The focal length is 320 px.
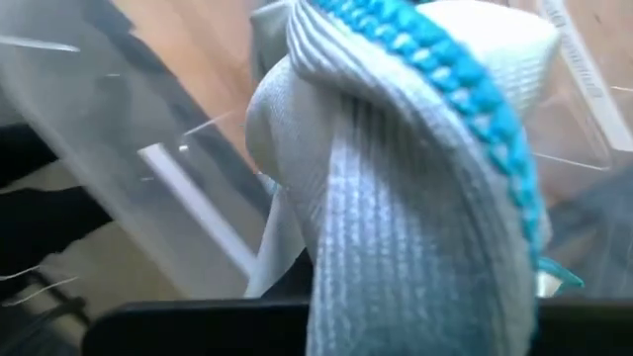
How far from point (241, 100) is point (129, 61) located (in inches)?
4.05

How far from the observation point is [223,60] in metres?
0.253

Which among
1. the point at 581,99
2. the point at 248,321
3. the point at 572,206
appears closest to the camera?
the point at 248,321

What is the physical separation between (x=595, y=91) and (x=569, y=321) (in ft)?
0.878

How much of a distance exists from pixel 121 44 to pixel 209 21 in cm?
8.1

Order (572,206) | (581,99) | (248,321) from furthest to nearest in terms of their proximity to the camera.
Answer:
(572,206), (581,99), (248,321)

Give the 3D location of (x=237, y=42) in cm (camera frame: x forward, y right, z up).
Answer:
(24.7, -6.6, 10.7)

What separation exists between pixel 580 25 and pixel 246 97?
244 mm

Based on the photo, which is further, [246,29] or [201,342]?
[246,29]

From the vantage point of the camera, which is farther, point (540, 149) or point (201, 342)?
point (540, 149)

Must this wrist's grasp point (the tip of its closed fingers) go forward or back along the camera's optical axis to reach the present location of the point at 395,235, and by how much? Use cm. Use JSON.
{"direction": "back", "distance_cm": 5.1}

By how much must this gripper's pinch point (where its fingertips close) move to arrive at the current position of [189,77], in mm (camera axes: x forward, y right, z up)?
(151, -120, 102)

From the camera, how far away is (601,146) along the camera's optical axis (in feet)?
0.779

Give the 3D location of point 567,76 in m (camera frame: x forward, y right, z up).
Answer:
(0.226, 0.174, 0.073)

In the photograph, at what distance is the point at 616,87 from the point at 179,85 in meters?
0.329

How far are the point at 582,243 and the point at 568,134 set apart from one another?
92 millimetres

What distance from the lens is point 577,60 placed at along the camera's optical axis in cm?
22.2

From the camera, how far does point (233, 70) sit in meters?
0.254

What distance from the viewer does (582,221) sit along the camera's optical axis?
253mm

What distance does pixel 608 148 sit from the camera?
9.33 inches

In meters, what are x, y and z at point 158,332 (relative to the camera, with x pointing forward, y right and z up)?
(0.034, -0.018, -0.016)

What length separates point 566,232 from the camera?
0.257 metres

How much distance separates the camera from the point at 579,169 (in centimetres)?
24.4

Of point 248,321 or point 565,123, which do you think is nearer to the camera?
point 248,321

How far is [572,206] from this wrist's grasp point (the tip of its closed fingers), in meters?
0.235

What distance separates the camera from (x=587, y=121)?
0.766 ft

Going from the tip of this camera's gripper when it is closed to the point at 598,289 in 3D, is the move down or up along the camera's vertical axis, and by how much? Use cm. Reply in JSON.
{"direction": "down", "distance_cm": 7.1}
